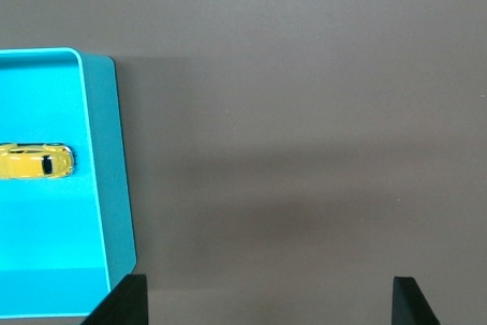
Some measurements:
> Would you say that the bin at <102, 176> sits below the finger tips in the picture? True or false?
False
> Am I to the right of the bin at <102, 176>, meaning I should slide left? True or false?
True
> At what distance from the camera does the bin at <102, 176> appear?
Around 19.6 inches
